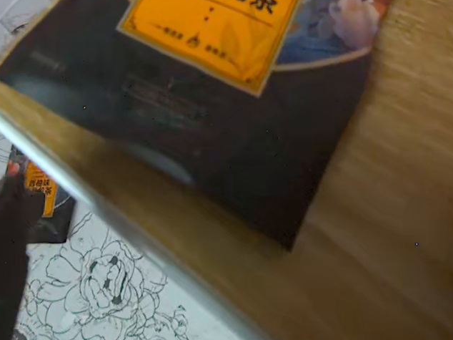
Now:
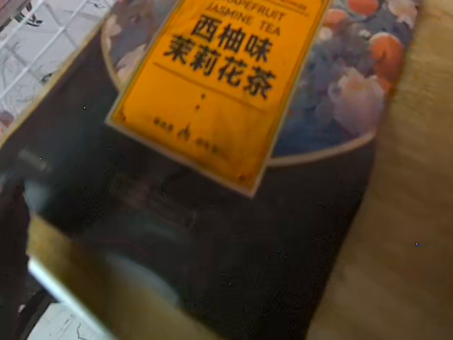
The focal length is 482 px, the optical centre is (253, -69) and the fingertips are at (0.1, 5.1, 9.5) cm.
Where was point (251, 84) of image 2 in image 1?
out of view
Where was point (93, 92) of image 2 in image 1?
[103, 3]
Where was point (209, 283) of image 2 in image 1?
[218, 167]
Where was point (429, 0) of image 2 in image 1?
out of view
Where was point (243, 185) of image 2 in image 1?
[249, 86]
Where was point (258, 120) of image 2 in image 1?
[264, 31]
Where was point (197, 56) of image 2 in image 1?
out of view
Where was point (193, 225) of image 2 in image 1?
[202, 118]
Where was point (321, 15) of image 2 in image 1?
out of view
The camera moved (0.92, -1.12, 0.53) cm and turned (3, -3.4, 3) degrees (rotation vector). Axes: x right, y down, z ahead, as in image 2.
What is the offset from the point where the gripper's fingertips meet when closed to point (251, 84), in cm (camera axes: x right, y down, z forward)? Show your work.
Same point in image 1: out of view, so can't triangulate
Depth by eye ≈ 11.0 cm
Right of the camera ≈ -0.1 cm
Down from the camera ≈ 3.2 cm
From the fingertips = (right, down, depth) - fingertips = (-0.1, 3.2, 11.0) - (0.1, 5.1, 9.5) = (-0.2, -1.9, 1.5) cm
Would closing now pinch that exact spot? no
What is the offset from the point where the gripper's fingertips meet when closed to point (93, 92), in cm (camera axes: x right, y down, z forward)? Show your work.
Same point in image 1: (103, 3)
Lens distortion: small, but non-square pixels can throw off triangulation
Depth by eye ≈ 11.3 cm
Right of the camera ≈ -3.8 cm
Down from the camera ≈ 3.5 cm
From the fingertips = (right, down, depth) - fingertips = (-3.8, 3.5, 11.3) - (0.1, 5.1, 9.5) = (-3.9, -1.6, 1.8) cm
Would closing now pinch that exact spot? no
